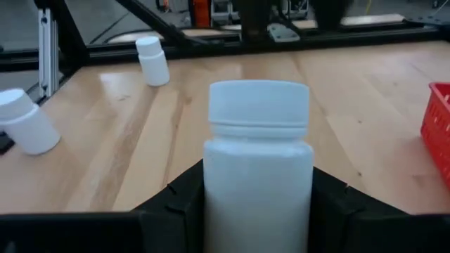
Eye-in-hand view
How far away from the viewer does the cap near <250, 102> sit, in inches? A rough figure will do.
Approx. 3 inches
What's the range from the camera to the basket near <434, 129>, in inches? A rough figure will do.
Approx. 9 inches
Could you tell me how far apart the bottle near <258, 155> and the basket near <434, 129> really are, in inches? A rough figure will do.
Approx. 10 inches
